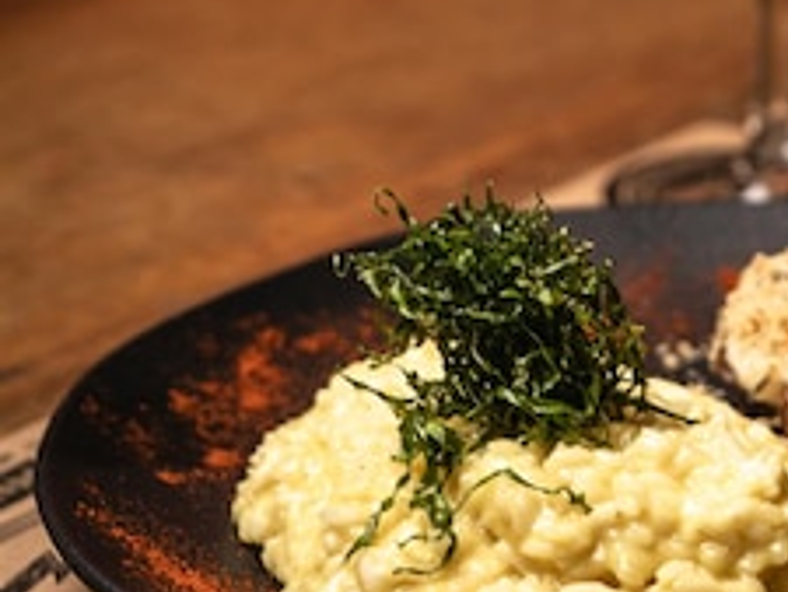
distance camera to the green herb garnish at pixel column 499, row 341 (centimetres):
87
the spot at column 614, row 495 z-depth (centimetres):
84
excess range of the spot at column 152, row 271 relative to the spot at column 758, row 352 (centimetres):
15
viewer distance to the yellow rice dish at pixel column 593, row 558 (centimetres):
83
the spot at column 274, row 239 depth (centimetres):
111
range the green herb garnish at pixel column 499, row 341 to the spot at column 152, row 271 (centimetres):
24
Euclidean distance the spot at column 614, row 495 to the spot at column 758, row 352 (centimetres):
11
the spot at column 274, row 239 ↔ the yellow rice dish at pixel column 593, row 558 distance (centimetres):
30
